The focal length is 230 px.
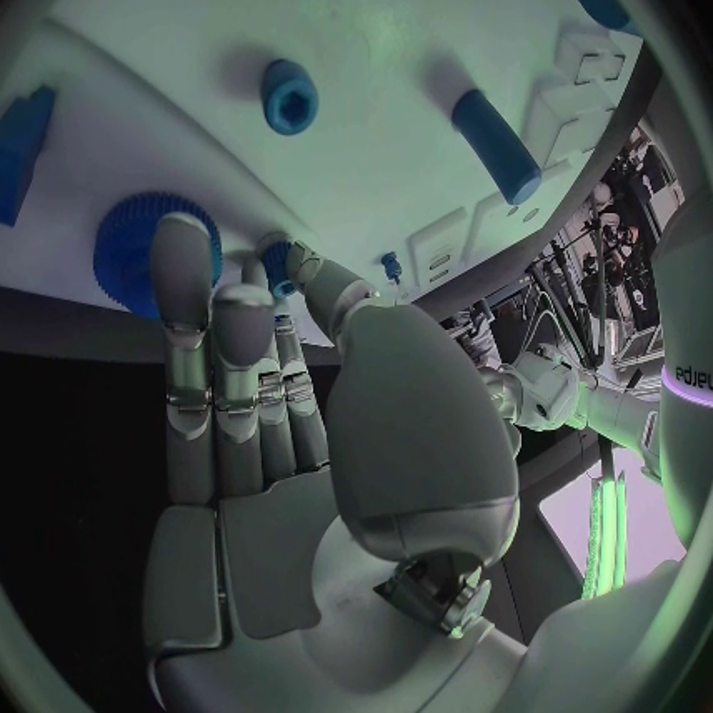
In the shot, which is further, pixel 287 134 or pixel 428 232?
pixel 428 232

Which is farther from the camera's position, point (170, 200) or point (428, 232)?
point (428, 232)

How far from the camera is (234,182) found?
0.069 m

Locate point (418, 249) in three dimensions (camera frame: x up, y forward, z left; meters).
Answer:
(0.069, 0.171, -0.052)

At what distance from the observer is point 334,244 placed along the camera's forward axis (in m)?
0.128

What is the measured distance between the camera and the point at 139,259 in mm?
56

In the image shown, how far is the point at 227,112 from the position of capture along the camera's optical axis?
0.039 m

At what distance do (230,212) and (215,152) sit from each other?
0.088ft

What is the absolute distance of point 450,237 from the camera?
0.564 ft

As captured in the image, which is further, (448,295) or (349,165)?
(448,295)

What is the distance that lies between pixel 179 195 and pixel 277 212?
4.6 cm

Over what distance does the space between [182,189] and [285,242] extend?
57mm

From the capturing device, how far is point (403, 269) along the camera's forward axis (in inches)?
8.43

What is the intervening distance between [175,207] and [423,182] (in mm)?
117

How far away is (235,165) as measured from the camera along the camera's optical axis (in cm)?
6.3

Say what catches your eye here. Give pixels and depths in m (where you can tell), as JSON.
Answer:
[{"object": "small blue ring", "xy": [290, 99]}, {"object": "blue rod", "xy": [495, 145], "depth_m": 0.055}]

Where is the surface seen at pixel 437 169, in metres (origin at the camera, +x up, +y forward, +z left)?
(0.076, 0.097, -0.044)

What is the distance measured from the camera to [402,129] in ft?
0.221
